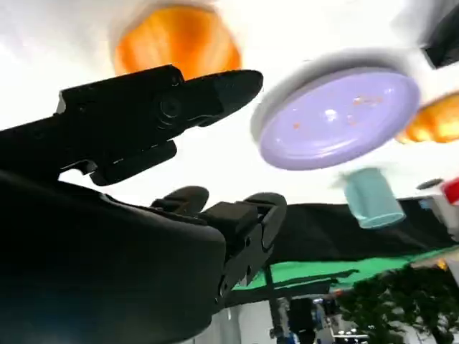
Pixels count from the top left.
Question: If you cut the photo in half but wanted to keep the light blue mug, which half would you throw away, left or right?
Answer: left

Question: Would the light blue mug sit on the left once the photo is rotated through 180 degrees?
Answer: yes

